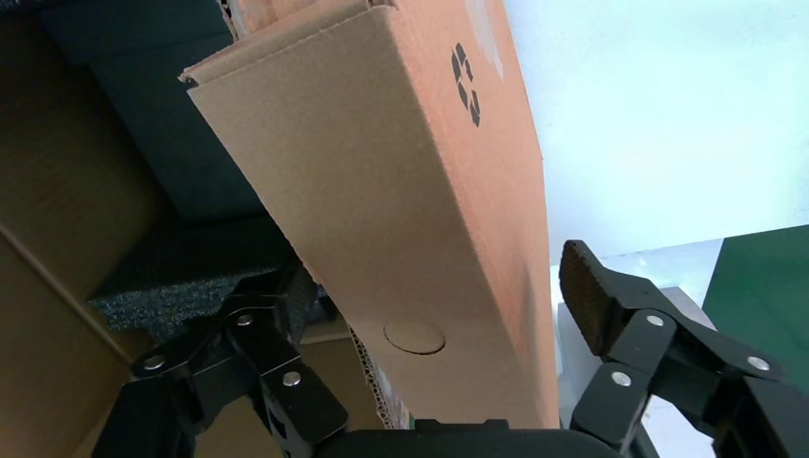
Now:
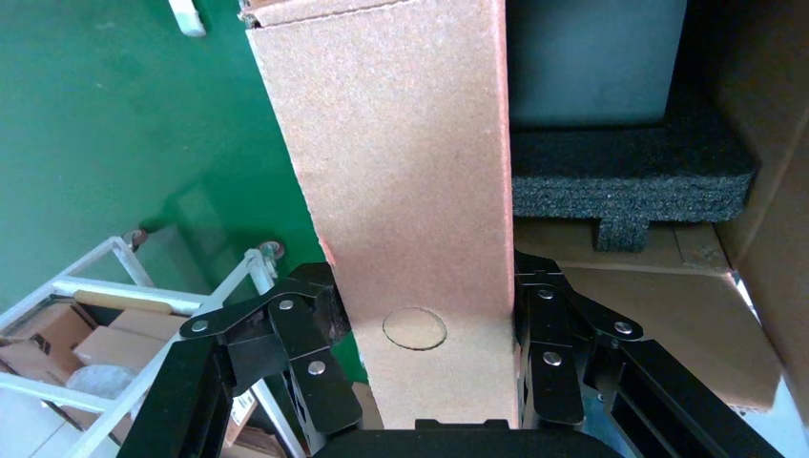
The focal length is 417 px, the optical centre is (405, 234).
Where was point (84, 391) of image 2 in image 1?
out of view
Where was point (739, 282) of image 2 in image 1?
hidden
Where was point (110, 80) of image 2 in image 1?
out of view
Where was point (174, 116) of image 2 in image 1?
out of view
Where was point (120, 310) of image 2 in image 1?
out of view
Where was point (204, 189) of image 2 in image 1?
out of view
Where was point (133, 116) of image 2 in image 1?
out of view
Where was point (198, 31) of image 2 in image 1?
out of view
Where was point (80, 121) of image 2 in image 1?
out of view
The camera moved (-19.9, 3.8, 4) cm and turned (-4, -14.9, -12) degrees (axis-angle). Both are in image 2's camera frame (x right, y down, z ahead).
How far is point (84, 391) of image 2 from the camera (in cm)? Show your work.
Same point in image 1: out of view, so can't triangulate
Depth ≈ 100.8 cm
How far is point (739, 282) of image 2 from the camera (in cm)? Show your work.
Same point in image 1: hidden, so can't triangulate
Depth ≈ 33.1 cm
